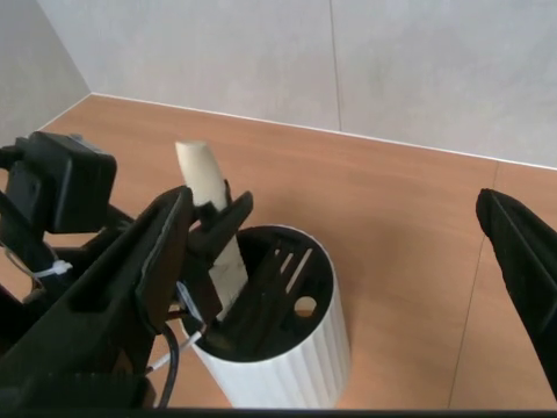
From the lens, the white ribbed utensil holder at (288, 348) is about 31.8 centimeters away.
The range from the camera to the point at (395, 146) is 77.4 centimeters.
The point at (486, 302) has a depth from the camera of 51.4 centimeters.
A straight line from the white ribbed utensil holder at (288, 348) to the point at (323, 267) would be 8.3 centimeters long.
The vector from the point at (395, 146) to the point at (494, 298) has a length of 37.1 centimeters.
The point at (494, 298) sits 51.3 centimeters from the camera.
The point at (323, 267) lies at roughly 36.3 centimeters from the camera.
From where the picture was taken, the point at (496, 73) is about 58.7 centimeters away.
